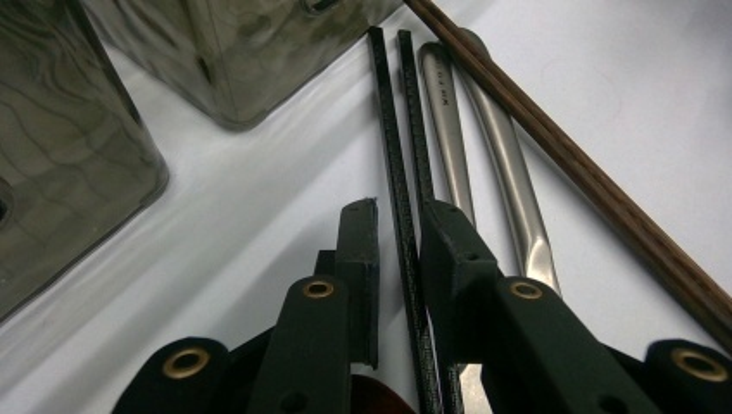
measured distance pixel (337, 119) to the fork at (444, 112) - 0.043 m
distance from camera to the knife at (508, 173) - 0.141 m
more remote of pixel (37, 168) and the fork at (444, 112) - the fork at (444, 112)
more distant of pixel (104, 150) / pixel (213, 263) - pixel (213, 263)
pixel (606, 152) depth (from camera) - 0.160 m
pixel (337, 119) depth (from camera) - 0.148 m
